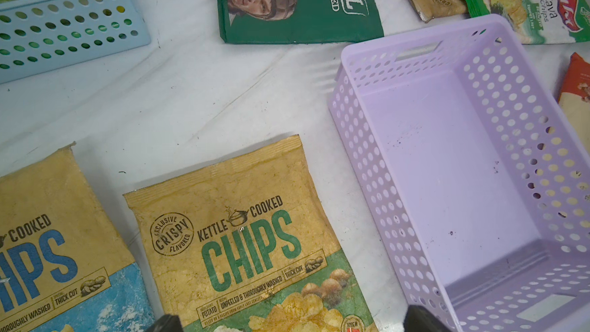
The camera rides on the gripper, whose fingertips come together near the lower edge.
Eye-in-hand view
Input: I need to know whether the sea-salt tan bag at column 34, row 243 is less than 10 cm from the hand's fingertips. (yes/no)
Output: No
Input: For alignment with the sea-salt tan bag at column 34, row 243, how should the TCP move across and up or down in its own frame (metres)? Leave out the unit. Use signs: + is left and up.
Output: 0.250, -0.059
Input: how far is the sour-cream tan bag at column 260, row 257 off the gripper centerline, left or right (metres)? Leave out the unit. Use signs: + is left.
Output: 0.019
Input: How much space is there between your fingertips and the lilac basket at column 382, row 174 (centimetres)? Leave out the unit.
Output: 20.0
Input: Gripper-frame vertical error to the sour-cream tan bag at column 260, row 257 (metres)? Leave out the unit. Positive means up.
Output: -0.091
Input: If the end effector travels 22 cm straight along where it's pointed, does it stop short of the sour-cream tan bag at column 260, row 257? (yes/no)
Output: No
